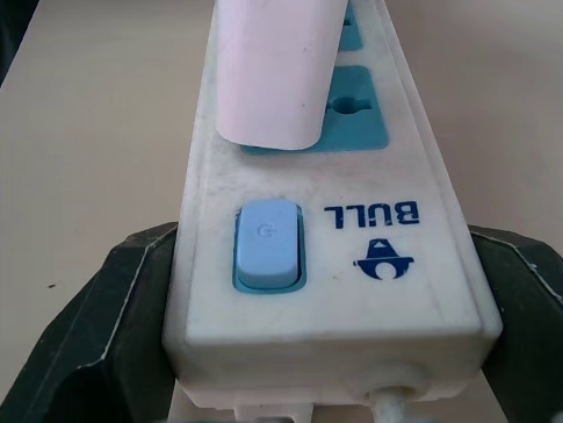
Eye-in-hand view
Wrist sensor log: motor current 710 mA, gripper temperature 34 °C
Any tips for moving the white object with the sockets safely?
Grip it by the sides of its casing, and avoid pulling on the cord or pressing the switch.
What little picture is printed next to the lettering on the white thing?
A dark blue bull's head
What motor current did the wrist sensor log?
710 mA
Tell me how far into the scene the blue switch at (266, 244) sits, measured from the camera.
~0.080 metres
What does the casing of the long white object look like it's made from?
Hard plastic
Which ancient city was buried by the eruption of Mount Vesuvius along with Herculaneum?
Pompeii
How far away does the spot at pixel (108, 357) sit from the point where this was shot?
~0.058 metres
